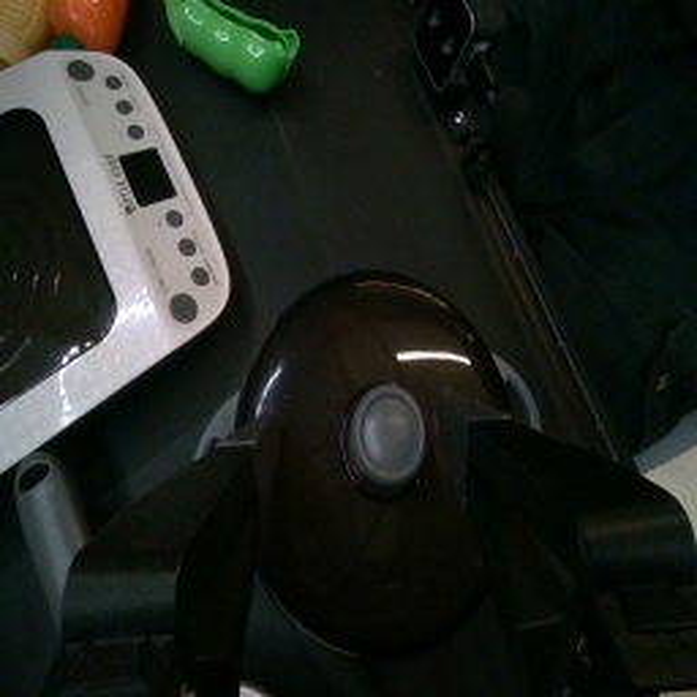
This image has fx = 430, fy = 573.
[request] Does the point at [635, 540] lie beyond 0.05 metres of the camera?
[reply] yes
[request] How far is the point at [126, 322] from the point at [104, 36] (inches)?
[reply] As the crow flies, the point at [126, 322] to the point at [104, 36] is 6.0 inches.
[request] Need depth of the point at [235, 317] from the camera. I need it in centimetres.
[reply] The depth of the point at [235, 317] is 24.4 centimetres.
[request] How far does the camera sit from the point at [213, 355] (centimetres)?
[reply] The camera is separated from the point at [213, 355] by 23.7 centimetres.
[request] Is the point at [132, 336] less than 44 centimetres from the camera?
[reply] yes
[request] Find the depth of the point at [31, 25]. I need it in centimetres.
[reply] The point at [31, 25] sits 24.7 centimetres from the camera.
